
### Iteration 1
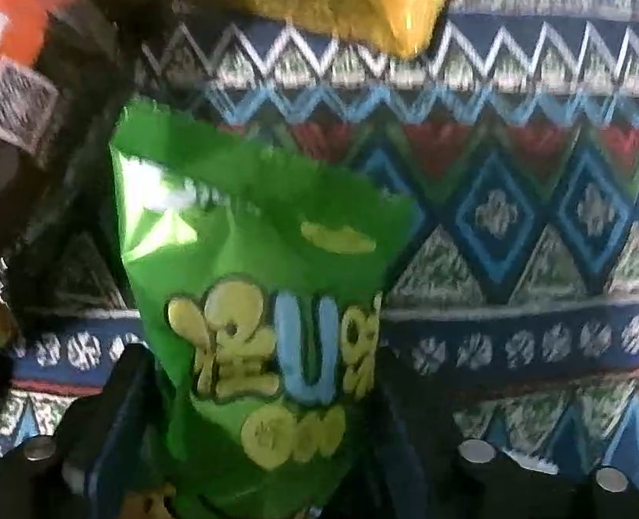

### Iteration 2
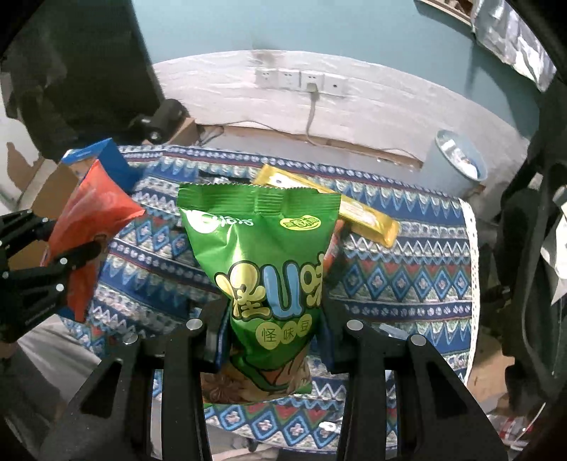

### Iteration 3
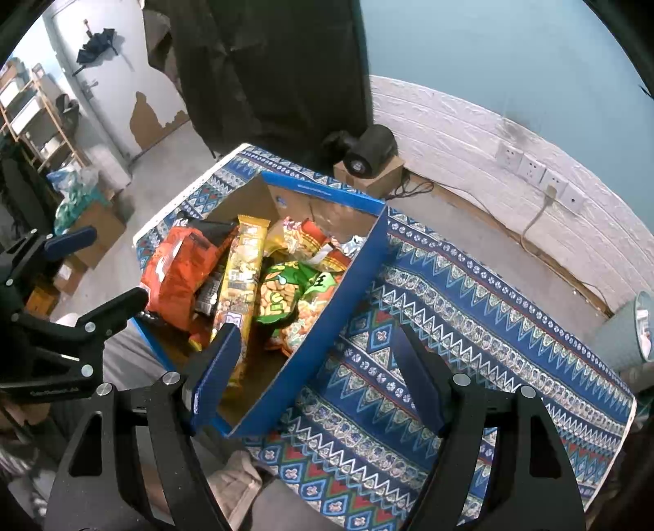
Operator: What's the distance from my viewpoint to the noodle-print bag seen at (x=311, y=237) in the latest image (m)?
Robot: Roughly 0.275 metres
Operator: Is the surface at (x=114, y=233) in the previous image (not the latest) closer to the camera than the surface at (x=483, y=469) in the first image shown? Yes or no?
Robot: No
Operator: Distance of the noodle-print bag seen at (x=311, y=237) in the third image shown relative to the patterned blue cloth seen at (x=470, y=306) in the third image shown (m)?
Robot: Roughly 0.240 metres
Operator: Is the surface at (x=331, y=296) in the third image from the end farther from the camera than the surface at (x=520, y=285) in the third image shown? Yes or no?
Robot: No
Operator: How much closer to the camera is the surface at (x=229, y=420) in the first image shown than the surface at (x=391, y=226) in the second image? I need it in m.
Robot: 0.193 metres
